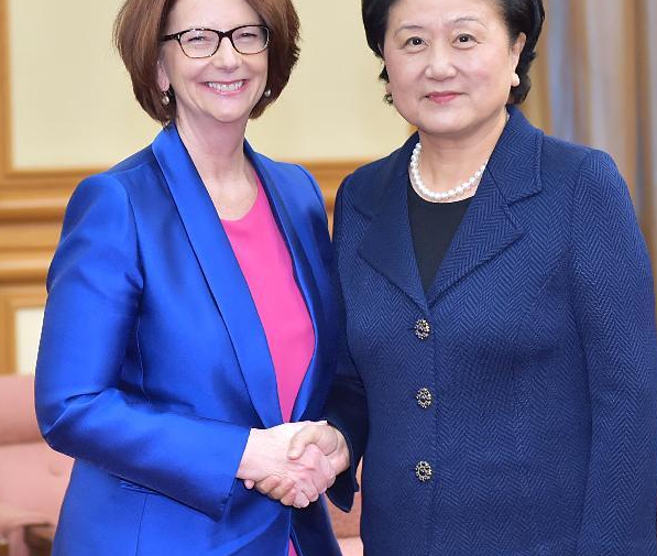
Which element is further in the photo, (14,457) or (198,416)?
(14,457)

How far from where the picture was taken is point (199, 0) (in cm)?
205

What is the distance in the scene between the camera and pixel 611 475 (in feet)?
6.00

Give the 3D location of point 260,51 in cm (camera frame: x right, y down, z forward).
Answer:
(-10, -32, 209)

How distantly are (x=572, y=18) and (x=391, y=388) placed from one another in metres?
5.44

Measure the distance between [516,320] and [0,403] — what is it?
3165mm

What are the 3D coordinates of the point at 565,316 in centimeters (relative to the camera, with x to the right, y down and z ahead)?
(30, 5, 186)

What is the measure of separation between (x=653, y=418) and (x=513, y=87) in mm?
512

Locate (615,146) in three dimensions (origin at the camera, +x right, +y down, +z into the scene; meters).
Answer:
(1.39, -0.64, 7.11)

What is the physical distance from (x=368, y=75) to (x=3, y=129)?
5.28ft

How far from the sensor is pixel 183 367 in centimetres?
194

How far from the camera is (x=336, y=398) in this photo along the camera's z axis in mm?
2085

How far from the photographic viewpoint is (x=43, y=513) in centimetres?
461

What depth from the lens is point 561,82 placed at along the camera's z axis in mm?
7140

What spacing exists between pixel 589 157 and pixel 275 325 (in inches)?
19.0

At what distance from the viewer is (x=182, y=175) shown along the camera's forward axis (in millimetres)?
2040

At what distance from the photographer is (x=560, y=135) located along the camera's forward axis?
706 cm

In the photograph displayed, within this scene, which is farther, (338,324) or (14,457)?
(14,457)

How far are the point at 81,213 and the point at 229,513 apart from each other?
45 centimetres

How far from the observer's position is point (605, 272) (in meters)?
1.83
